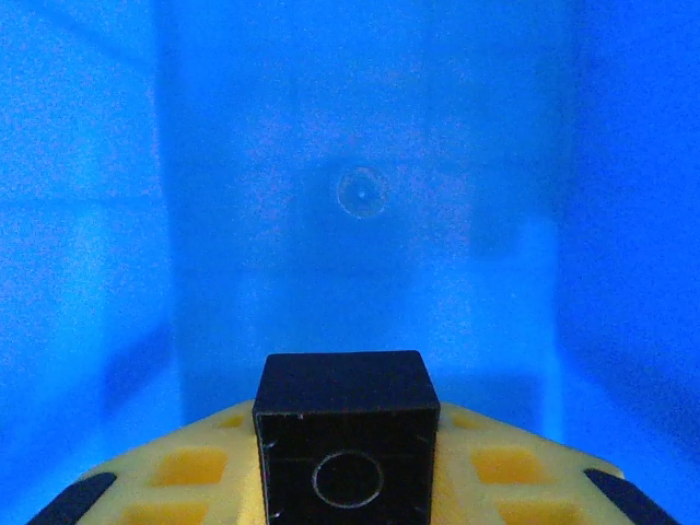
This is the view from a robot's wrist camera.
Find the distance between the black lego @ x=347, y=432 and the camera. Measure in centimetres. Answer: 7.5 centimeters
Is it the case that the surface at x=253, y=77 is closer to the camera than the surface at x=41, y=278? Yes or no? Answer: no
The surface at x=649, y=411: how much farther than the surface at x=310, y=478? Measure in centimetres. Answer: 2.3 centimeters
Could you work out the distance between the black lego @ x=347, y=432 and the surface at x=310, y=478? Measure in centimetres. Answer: 1.1 centimeters
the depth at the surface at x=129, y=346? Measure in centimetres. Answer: 11.7 centimeters
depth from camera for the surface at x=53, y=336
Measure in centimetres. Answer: 8.9 centimeters
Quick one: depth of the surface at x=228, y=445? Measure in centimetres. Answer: 7.1 centimeters
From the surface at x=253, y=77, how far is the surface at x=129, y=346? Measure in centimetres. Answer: 8.5 centimeters
